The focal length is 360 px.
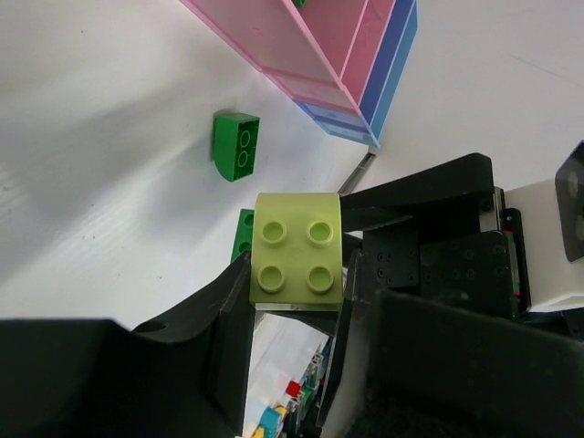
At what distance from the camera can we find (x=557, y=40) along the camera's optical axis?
1.912 feet

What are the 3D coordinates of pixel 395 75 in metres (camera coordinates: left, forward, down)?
(-0.136, 0.467, -0.193)

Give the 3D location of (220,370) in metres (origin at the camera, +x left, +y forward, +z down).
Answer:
(0.017, 0.083, 0.034)

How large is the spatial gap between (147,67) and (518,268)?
21.9 cm

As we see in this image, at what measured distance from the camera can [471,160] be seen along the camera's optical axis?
0.17 meters

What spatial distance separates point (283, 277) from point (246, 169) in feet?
0.63

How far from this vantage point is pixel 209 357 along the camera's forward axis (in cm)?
7.6

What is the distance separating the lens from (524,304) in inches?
6.42

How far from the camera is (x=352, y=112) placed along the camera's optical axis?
13.51 inches

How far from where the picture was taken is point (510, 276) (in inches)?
6.22

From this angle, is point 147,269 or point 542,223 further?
point 147,269

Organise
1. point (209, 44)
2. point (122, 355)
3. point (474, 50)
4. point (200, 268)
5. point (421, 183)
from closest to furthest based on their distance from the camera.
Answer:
point (122, 355), point (421, 183), point (209, 44), point (200, 268), point (474, 50)

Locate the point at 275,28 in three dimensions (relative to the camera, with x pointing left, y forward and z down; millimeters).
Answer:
(10, 205, -111)

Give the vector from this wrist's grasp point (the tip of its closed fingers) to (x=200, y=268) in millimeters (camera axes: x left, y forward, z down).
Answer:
(76, 172, 25)

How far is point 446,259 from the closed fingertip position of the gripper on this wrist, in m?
0.09

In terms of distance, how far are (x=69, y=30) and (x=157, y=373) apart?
16.9 centimetres

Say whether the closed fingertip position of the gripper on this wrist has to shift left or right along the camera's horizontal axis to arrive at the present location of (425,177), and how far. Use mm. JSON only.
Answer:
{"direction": "right", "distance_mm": 75}

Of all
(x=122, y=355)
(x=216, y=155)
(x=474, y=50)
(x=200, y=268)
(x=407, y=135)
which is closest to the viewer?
(x=122, y=355)

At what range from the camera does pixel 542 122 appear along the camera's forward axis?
0.66 m

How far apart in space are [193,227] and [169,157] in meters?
0.07

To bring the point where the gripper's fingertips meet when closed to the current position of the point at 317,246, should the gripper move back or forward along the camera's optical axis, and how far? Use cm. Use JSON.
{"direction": "back", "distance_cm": 2.4}

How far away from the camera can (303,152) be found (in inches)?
17.80

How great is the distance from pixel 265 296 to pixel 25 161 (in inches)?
5.00

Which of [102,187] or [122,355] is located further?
[102,187]

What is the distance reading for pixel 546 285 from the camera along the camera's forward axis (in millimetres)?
156

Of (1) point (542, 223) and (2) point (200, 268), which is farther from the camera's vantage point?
(2) point (200, 268)

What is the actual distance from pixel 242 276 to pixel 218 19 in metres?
0.18
